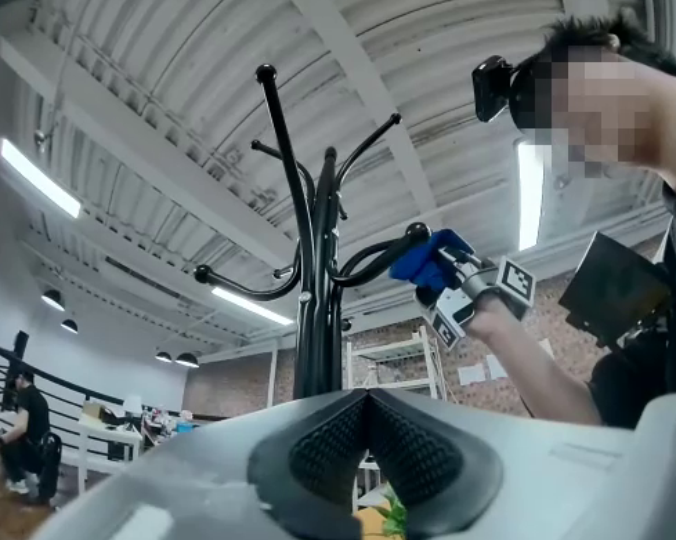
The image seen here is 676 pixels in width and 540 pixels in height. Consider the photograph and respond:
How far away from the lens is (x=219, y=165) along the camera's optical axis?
5.596 ft

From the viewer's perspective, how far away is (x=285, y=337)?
4.208 metres

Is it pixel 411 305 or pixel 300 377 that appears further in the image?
pixel 411 305

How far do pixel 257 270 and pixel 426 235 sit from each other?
10.082ft

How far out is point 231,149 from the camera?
5.253ft

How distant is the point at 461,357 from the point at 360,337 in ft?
5.145

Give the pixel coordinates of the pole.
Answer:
[315, 326]

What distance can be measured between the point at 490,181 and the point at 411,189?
0.890 meters

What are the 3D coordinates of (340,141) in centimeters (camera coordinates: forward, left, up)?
(155.7, -0.3, 104.4)

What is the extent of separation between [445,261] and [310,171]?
1.780 m

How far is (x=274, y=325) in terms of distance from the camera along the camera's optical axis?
4.200 meters

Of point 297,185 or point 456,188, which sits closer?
point 297,185

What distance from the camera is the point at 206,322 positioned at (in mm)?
4110

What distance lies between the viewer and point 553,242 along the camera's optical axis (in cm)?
166.2

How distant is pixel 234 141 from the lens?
154.5 centimetres

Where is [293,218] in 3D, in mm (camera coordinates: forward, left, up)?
(2248, 485, 558)

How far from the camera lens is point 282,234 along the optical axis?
2421mm

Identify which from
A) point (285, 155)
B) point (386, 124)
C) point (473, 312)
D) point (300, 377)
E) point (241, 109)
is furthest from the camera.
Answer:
point (241, 109)
